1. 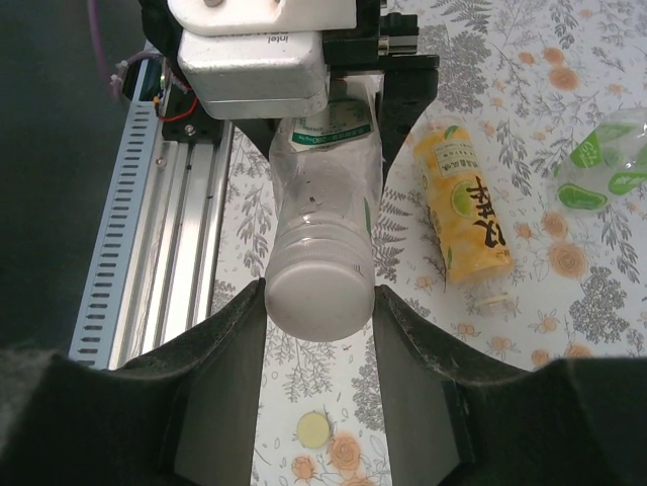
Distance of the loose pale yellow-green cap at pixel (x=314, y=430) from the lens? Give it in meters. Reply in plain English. The loose pale yellow-green cap at pixel (x=314, y=430) has a depth from the camera of 0.363 m.
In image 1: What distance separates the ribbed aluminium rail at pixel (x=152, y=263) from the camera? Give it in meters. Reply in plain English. From the lens, the ribbed aluminium rail at pixel (x=152, y=263) is about 0.420 m away.
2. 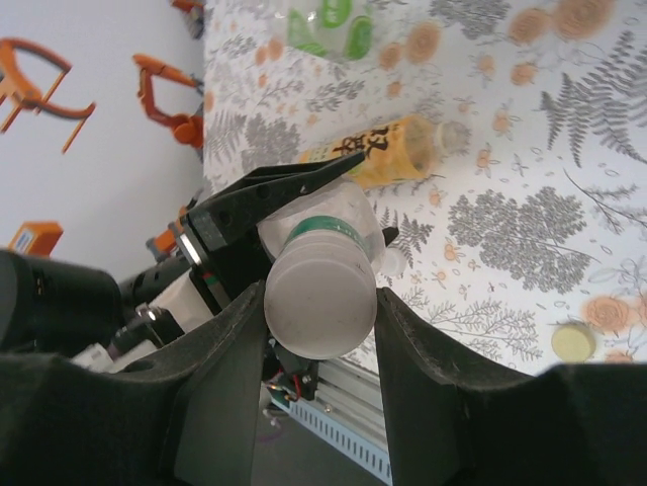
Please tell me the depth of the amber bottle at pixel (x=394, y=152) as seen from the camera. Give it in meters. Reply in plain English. The amber bottle at pixel (x=394, y=152) lies at roughly 0.374 m from the camera.
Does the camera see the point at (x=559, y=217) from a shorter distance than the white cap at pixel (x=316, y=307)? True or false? false
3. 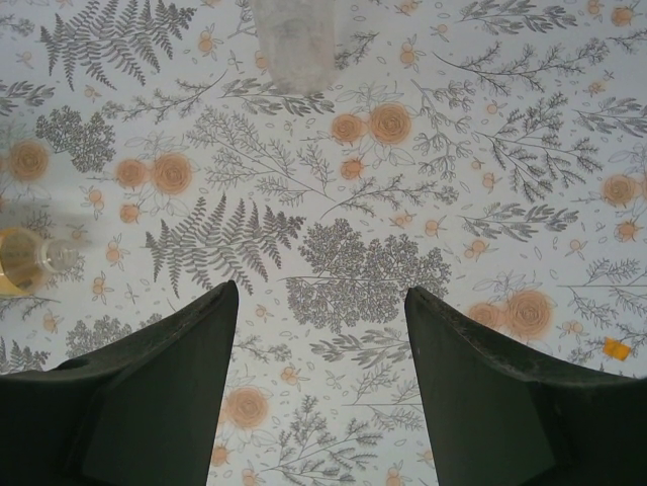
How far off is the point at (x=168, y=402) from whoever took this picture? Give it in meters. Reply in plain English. The point at (x=168, y=402) sits 0.084 m from the camera.
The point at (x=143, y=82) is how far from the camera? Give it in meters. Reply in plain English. The point at (x=143, y=82) is at a depth of 0.387 m.
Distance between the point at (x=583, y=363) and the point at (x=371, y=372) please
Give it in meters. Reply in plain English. Between the point at (x=583, y=363) and the point at (x=371, y=372), the distance is 0.199 m.
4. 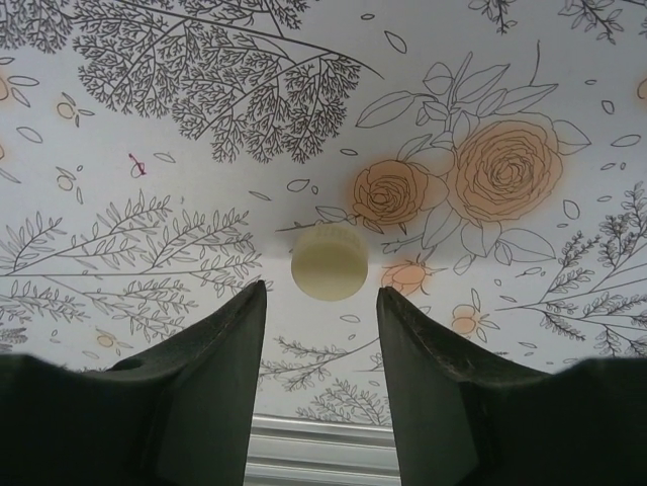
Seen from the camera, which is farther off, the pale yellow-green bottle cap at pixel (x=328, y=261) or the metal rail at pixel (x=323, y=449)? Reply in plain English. Comparing the metal rail at pixel (x=323, y=449) and the pale yellow-green bottle cap at pixel (x=328, y=261), the more distant object is the metal rail.
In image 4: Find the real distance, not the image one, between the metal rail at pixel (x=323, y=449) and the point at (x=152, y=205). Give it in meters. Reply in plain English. The estimated distance from the point at (x=152, y=205) to the metal rail at pixel (x=323, y=449) is 0.171 m.
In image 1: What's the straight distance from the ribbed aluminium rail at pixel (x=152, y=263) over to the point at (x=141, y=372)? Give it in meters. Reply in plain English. A straight line from the ribbed aluminium rail at pixel (x=152, y=263) to the point at (x=141, y=372) would be 0.386 m long.
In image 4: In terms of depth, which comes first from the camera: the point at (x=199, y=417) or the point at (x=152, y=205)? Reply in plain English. Between the point at (x=152, y=205) and the point at (x=199, y=417), the nearer to the camera turns out to be the point at (x=199, y=417).
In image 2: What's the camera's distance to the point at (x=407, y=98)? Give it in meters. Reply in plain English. The camera sees the point at (x=407, y=98) at a depth of 0.432 m.
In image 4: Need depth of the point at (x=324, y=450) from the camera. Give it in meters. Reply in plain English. The photo places the point at (x=324, y=450) at a depth of 0.233 m.
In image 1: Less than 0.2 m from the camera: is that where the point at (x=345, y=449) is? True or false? false
